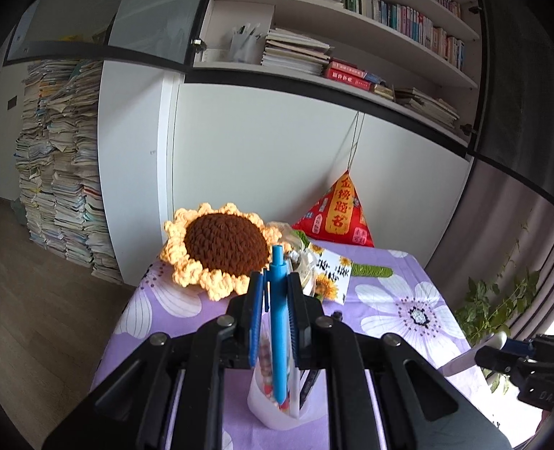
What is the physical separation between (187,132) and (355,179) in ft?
1.66

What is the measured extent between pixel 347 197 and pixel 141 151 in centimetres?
56.5

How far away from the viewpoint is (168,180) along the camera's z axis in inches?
23.61

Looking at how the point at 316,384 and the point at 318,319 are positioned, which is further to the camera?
the point at 316,384

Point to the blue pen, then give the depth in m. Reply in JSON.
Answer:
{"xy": [278, 322], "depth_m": 0.115}

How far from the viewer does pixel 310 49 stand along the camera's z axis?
482 millimetres

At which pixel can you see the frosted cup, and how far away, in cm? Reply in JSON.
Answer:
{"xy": [276, 412], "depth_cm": 11.7}

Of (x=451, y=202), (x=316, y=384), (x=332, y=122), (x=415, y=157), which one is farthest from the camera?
(x=451, y=202)

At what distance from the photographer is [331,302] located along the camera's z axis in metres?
0.33

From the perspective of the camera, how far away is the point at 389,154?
0.58m

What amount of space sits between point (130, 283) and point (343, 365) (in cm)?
95.9

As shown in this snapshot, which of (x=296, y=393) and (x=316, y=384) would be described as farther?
(x=316, y=384)

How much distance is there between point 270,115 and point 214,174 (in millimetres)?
229

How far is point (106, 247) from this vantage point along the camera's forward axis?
2.404 ft

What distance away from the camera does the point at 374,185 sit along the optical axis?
2.082 feet

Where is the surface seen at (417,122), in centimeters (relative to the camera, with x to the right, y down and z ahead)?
(45.5, -33.0, 55.0)

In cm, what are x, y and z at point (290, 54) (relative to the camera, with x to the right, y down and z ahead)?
(3.9, -48.0, 48.4)

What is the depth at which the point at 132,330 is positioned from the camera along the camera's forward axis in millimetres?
213

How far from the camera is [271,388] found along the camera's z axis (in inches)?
4.72
